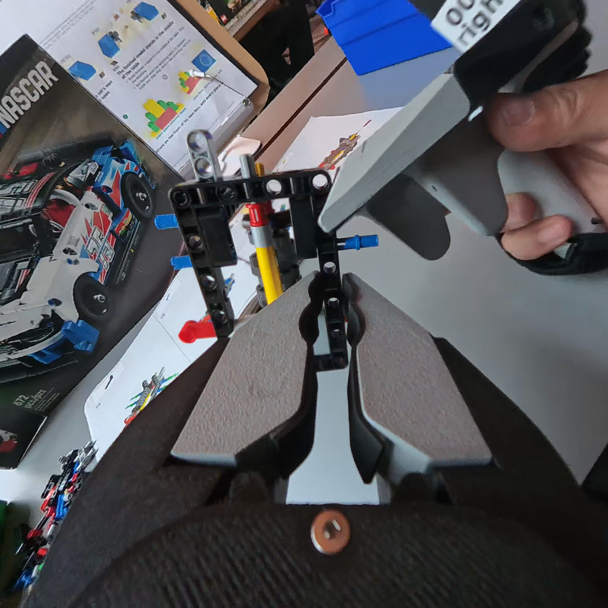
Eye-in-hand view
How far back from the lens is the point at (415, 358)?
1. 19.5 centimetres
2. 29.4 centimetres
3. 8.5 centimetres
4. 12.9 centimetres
3.

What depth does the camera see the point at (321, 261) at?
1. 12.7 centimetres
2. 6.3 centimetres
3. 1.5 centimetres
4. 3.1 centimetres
1.

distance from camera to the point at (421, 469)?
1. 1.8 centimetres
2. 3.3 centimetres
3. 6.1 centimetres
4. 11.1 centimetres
3.

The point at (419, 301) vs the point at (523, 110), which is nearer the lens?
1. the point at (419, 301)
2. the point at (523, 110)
2.

